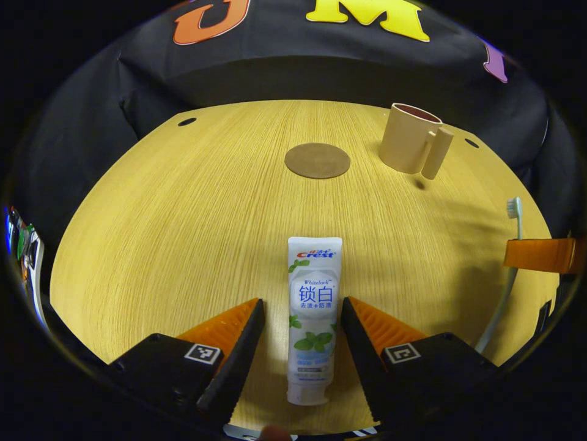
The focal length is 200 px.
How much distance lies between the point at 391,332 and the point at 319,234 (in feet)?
0.37

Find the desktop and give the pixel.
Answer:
(191, 214)

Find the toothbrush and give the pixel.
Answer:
[504, 301]

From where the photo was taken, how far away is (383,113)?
0.41m

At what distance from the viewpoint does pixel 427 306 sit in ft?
0.40

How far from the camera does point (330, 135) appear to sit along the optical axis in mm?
300

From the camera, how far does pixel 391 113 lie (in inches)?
7.64

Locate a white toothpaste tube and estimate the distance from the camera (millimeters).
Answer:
(310, 313), 112 millimeters

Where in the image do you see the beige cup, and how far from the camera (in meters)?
(413,146), 0.196 meters

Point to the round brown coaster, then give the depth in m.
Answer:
(317, 160), 0.245 m

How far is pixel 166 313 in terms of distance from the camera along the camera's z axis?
0.12 m

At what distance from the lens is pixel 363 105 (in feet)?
1.47

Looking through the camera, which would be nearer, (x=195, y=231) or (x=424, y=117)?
(x=195, y=231)

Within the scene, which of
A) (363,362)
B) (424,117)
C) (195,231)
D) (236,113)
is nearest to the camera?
(363,362)

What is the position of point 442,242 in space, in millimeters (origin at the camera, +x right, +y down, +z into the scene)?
(157, 27, 160)

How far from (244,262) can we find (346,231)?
96 mm

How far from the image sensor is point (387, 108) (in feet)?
1.49

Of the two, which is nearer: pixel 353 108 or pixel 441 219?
pixel 441 219

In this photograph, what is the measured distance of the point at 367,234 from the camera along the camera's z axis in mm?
171

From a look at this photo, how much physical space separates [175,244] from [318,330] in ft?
0.52

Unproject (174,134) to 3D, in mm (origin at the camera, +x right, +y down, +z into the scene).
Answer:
(-276, -222, 342)

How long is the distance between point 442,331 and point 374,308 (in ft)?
0.28
